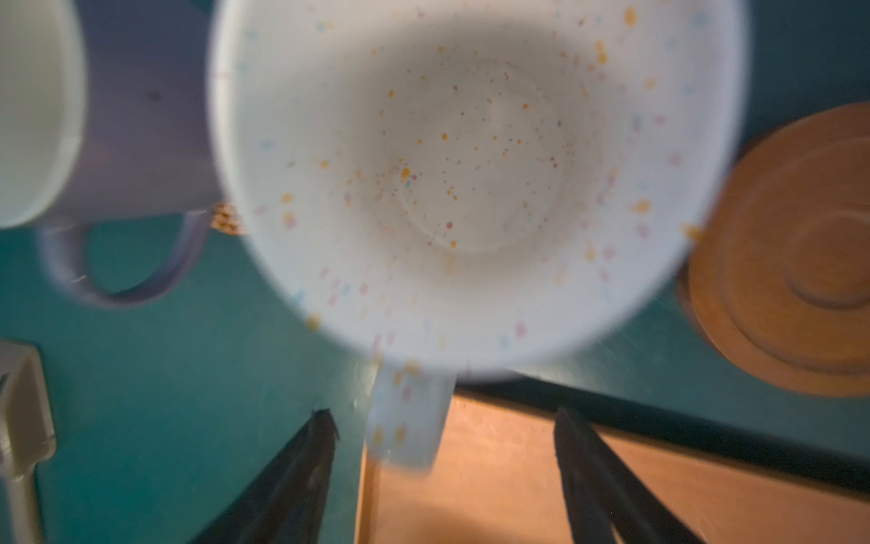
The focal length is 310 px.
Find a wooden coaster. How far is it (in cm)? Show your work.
Pixel: (780, 257)
Edge pixels: (779, 130), (779, 386)
Size in the image = 386 − 130 = 256 px
Real size ≈ 10.1 cm
Depth = focal length × real size / size in the image = 310 × 10.1 / 256 = 12.2 cm
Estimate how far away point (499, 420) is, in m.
0.166
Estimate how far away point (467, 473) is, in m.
0.175
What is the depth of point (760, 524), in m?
0.149
